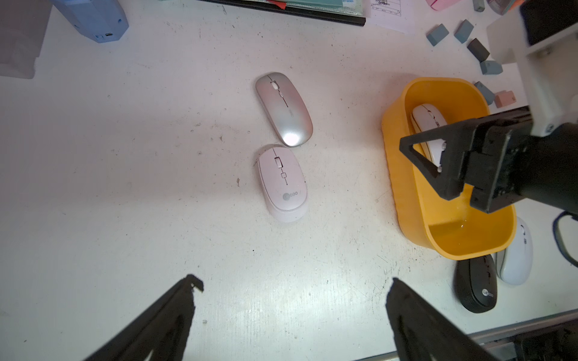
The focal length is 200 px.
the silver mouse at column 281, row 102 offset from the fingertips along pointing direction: 10.0 inches.
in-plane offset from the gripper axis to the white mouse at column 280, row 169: Left by 0.5 inches and down by 1.0 inches.
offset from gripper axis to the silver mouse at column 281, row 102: Left by 0.4 inches and up by 1.8 inches.
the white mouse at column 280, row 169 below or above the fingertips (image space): Above.
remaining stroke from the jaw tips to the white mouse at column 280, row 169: 7.3 inches.
